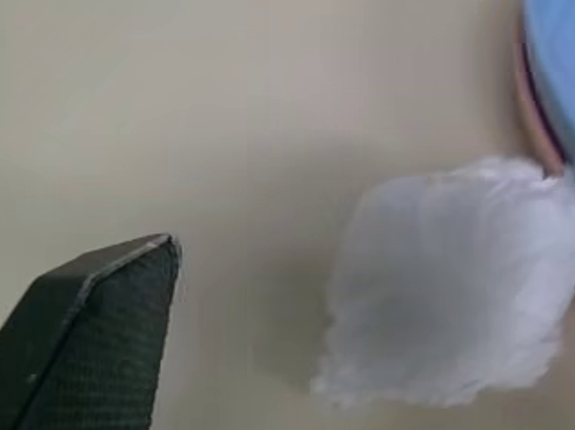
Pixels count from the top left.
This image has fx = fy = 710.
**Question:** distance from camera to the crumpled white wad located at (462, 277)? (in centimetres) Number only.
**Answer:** 13.9

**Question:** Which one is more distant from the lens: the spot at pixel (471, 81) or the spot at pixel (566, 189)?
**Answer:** spot at pixel (471, 81)

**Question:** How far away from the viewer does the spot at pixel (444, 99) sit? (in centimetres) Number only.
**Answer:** 21.1

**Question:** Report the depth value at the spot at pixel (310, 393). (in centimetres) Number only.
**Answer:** 14.8

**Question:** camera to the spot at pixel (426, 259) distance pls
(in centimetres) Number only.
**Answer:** 14.2

